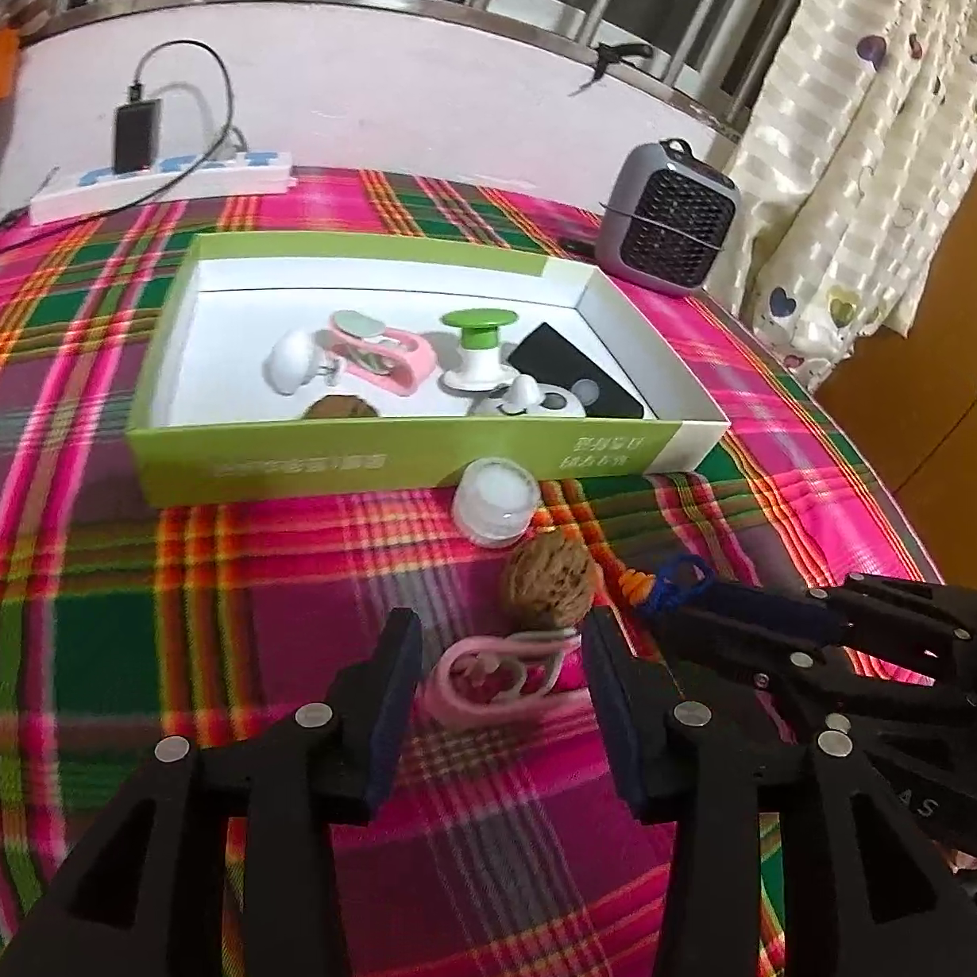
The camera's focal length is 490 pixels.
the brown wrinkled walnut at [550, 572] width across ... 2.9 centimeters.
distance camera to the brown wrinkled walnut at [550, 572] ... 13.9 centimeters.
